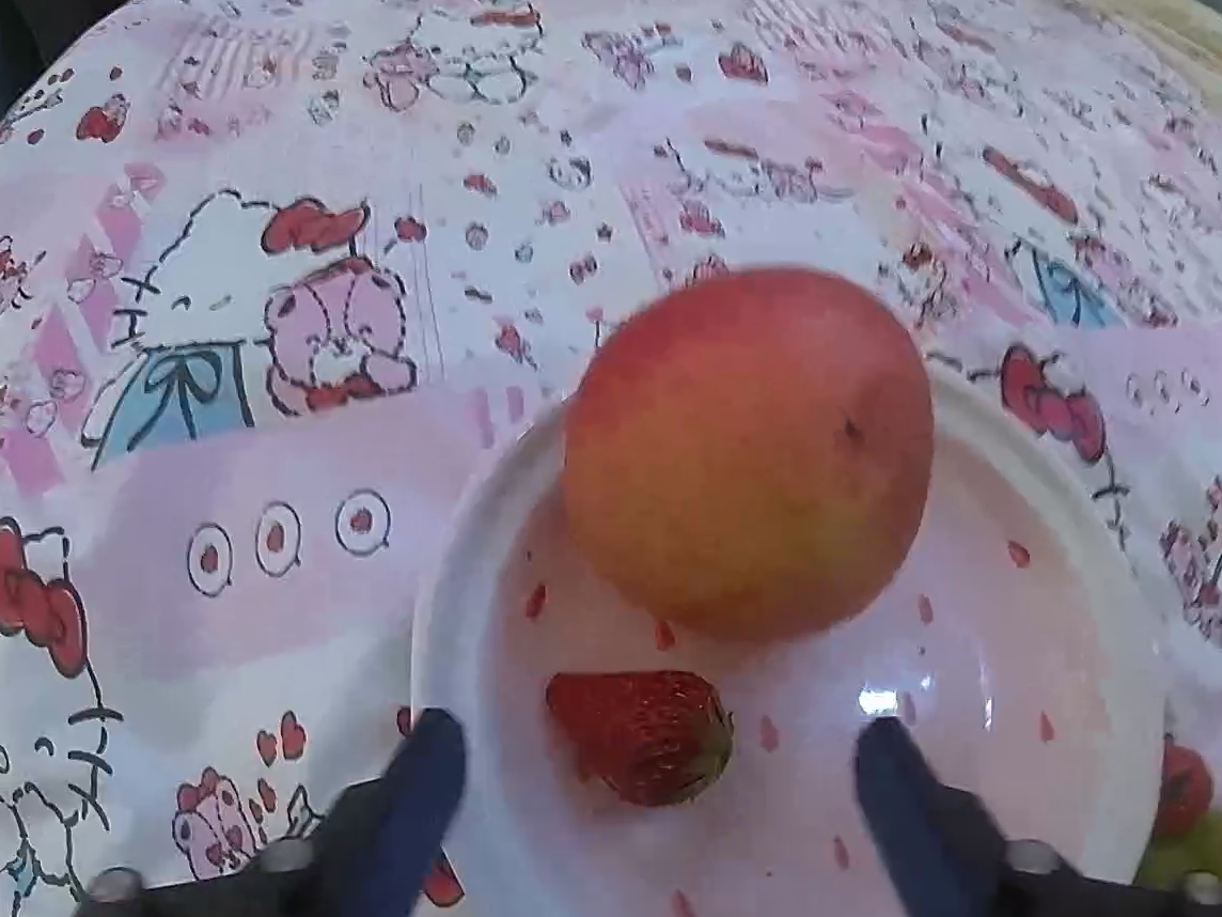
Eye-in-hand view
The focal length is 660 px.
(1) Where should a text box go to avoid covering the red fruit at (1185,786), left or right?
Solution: left
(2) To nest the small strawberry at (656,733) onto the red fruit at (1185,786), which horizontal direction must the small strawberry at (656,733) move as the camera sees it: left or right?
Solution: right
